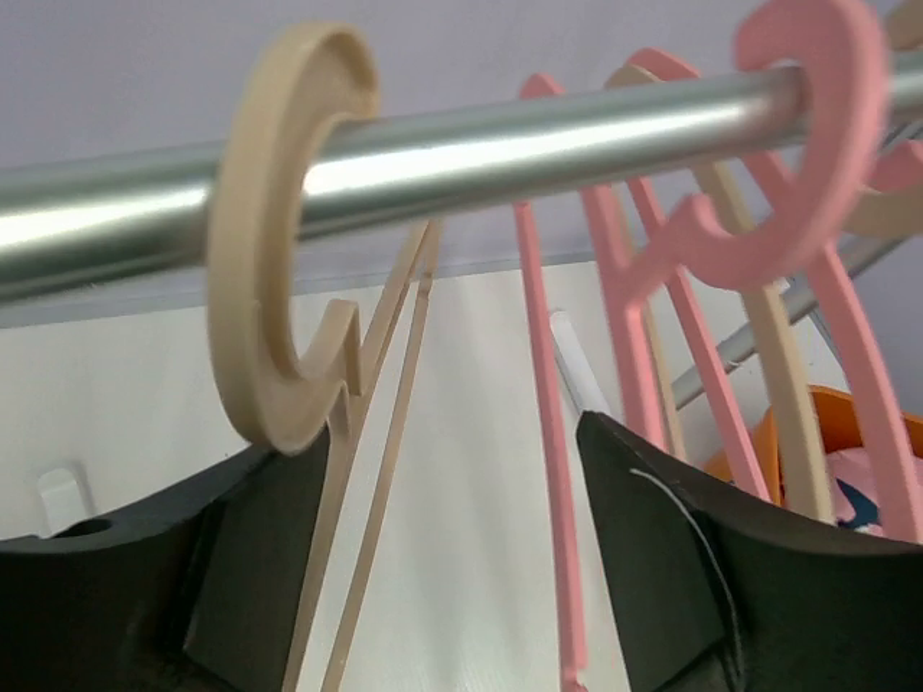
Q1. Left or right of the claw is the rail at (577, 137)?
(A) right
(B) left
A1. A

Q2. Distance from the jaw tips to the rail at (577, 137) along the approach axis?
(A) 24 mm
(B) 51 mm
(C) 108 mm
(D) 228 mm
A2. A

